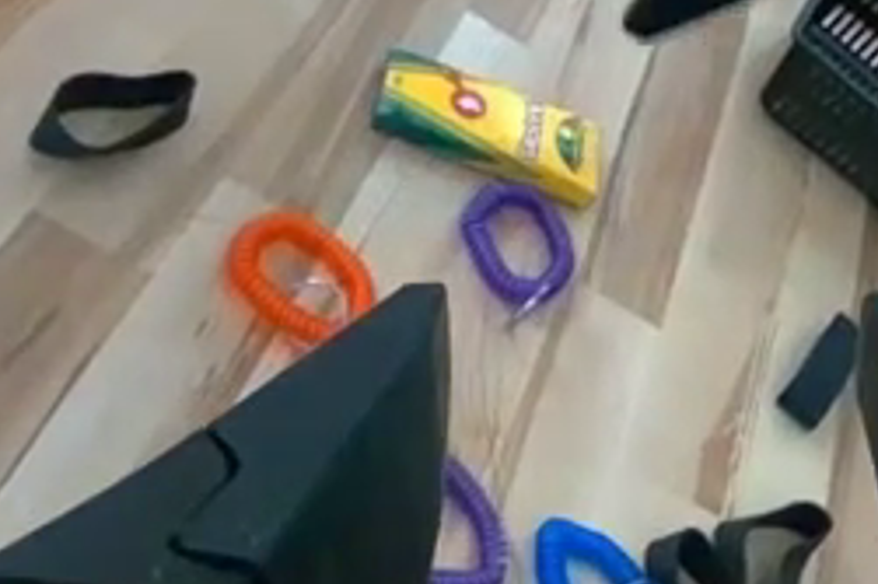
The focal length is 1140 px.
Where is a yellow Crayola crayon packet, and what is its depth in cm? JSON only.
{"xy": [449, 110], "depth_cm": 45.6}
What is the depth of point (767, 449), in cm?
45.3
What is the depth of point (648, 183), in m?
0.51
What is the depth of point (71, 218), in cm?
37.3
